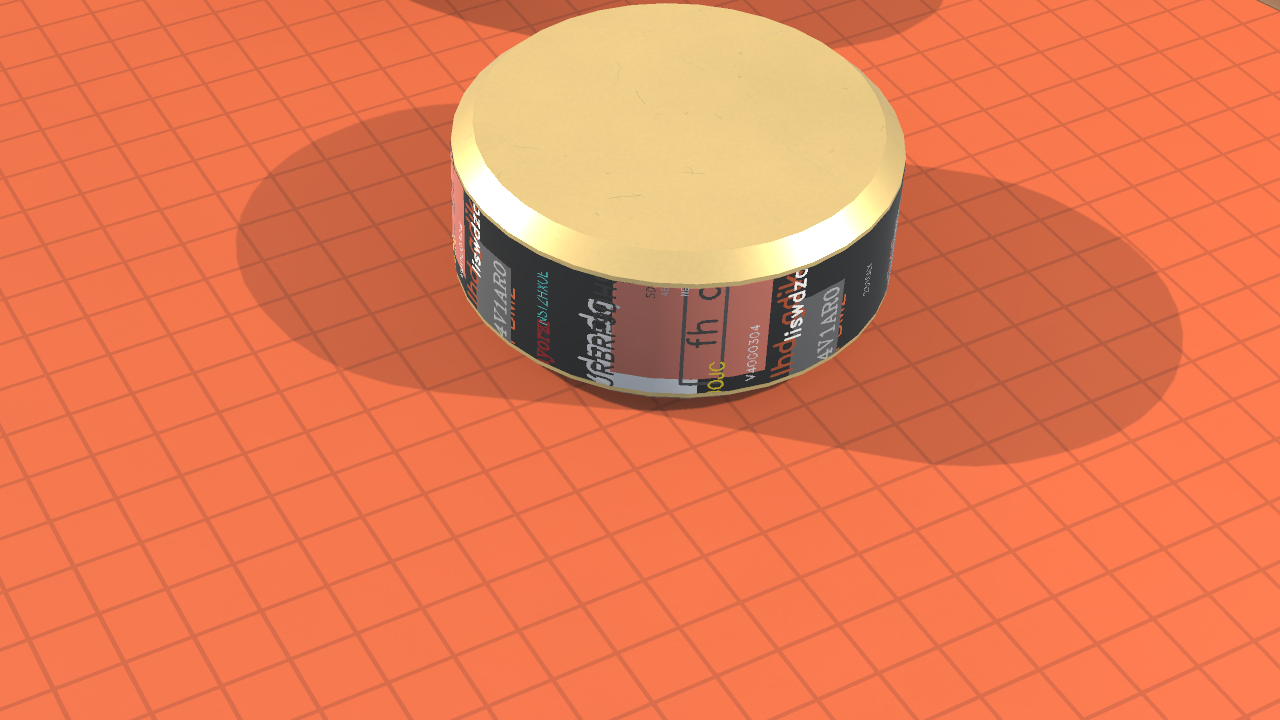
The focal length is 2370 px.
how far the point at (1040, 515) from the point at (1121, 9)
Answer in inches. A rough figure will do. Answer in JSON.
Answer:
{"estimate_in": 6}
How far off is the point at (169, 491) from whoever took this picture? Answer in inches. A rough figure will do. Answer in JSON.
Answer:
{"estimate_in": 16}
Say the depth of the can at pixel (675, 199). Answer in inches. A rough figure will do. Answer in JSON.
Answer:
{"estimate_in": 17}
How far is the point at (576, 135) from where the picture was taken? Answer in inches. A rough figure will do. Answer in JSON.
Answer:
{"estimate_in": 17}
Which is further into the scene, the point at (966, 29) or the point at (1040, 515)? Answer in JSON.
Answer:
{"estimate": "point at (966, 29)"}
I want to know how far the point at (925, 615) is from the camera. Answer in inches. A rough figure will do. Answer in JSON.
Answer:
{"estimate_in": 16}
